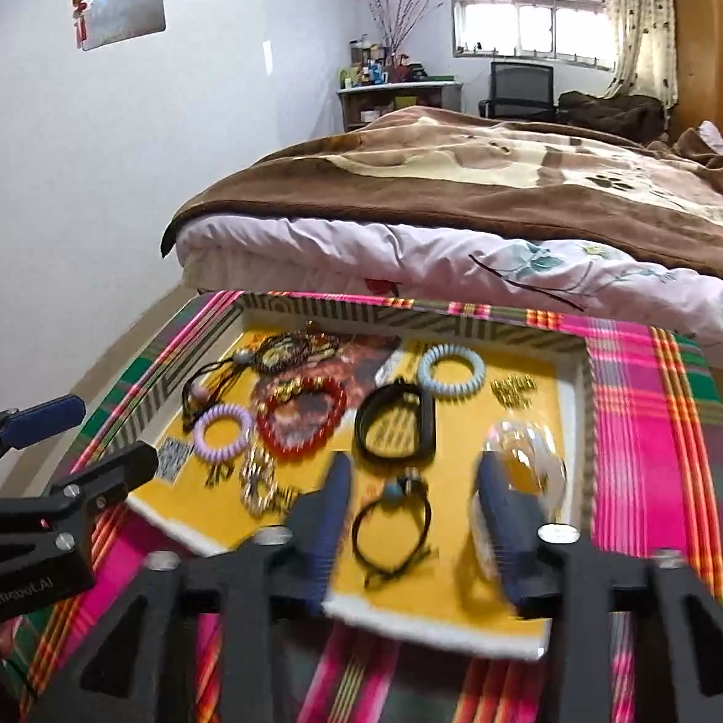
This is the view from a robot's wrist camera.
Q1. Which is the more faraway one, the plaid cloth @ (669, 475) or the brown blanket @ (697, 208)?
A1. brown blanket

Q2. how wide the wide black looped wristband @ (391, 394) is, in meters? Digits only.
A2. 0.053

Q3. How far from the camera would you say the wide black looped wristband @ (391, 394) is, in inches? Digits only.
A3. 10.6

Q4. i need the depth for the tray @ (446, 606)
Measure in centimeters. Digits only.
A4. 17.4

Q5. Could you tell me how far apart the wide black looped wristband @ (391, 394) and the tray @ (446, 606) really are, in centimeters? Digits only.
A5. 14.9

